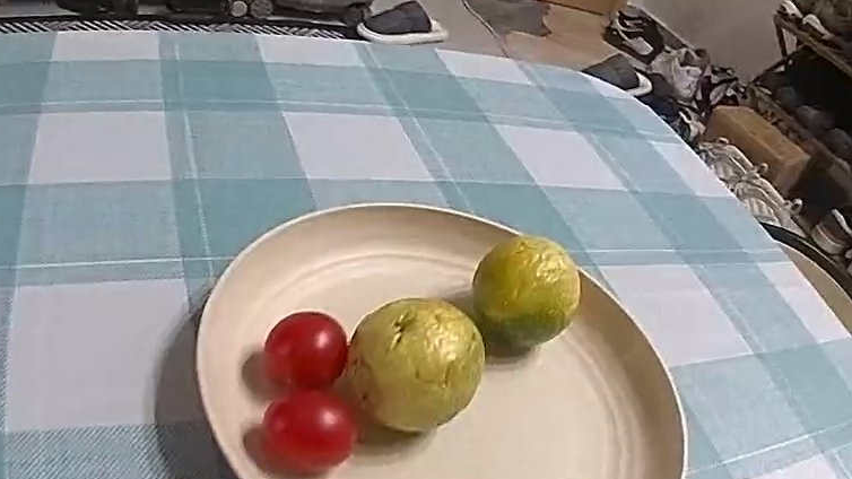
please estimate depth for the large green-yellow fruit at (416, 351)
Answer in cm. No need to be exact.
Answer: Maybe 27 centimeters.
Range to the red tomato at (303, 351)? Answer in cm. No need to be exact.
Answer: I'd say 29 centimeters.
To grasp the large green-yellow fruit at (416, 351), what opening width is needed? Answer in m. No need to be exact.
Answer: I'd estimate 0.05 meters.
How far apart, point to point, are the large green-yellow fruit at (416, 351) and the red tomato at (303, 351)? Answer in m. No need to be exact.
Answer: About 0.05 meters.
